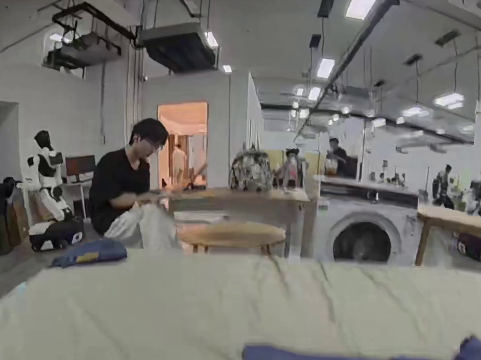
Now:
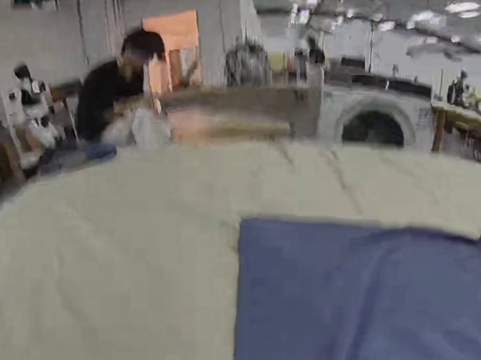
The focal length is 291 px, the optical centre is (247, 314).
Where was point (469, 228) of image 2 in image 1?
[444, 352]
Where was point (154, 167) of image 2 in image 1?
[161, 277]
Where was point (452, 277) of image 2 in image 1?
out of view
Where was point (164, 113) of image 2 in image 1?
[170, 211]
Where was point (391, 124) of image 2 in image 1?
[380, 232]
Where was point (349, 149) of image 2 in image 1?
[339, 267]
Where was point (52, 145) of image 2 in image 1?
[61, 217]
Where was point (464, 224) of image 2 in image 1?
[440, 348]
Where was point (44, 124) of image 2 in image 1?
[56, 196]
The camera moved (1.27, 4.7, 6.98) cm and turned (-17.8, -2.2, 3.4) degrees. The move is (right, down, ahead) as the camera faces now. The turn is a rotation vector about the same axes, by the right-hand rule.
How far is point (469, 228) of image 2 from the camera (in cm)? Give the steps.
In image 1: (444, 352)
Lens distortion: too large to triangulate
Depth: about 42.9 cm
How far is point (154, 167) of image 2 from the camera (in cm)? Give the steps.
In image 1: (161, 277)
Lens distortion: too large to triangulate
Depth: about 65.1 cm
